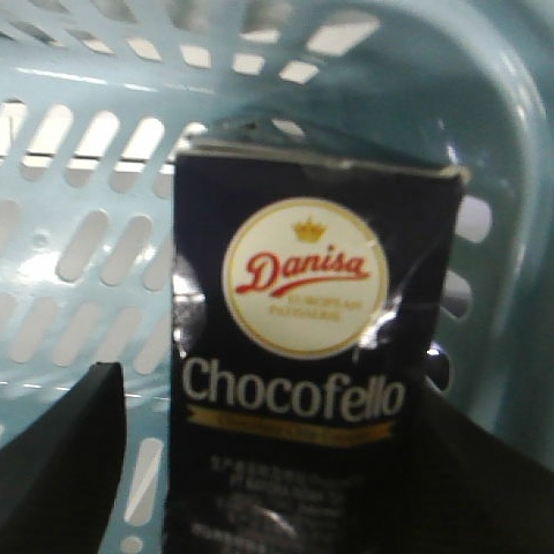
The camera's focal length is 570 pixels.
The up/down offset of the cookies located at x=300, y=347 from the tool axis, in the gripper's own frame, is 2.8 centimetres up.
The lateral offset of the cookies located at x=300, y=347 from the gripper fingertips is 0.9 centimetres right.
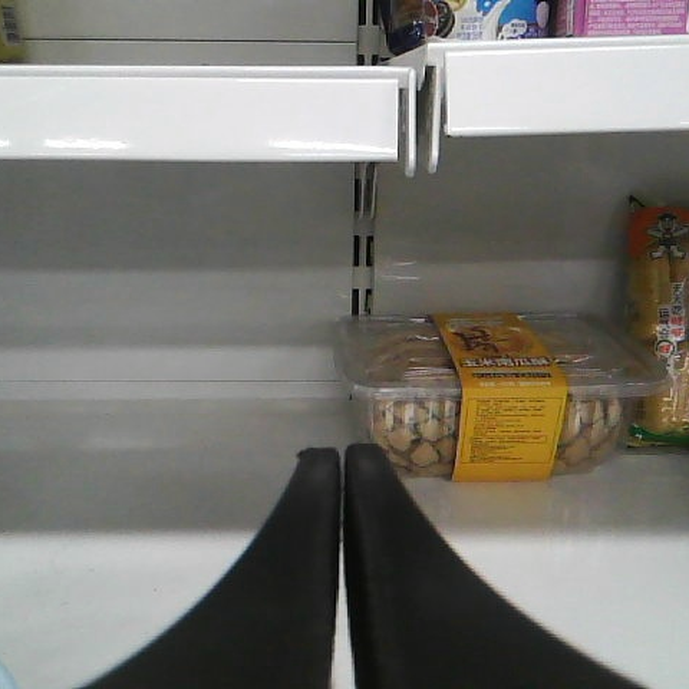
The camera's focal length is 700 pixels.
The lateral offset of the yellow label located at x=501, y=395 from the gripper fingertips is 11.9 centimetres right.
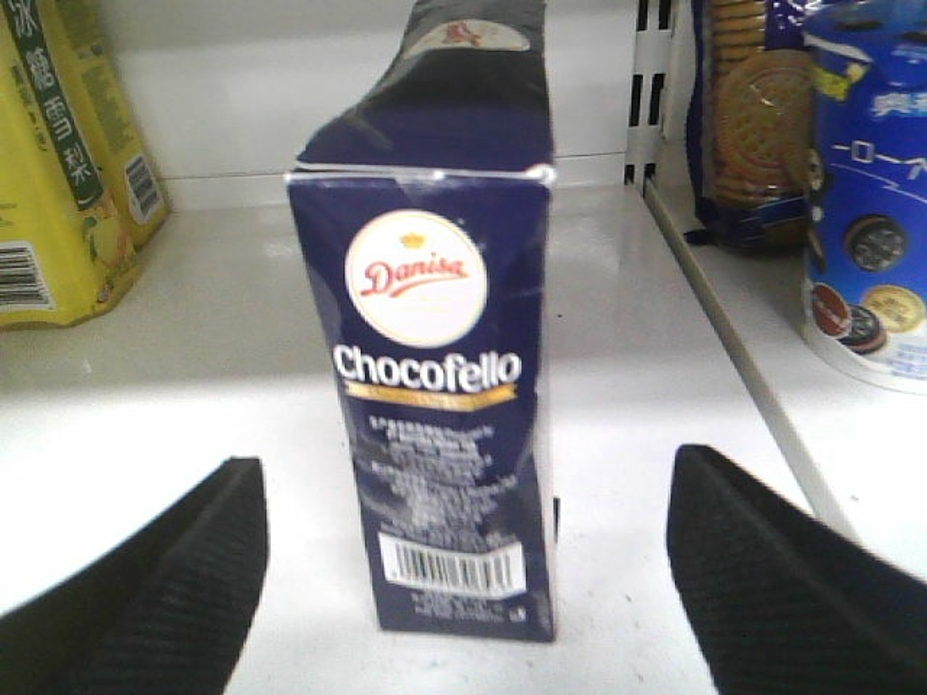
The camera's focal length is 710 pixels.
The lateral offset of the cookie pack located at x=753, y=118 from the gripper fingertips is 12.4 centimetres right.
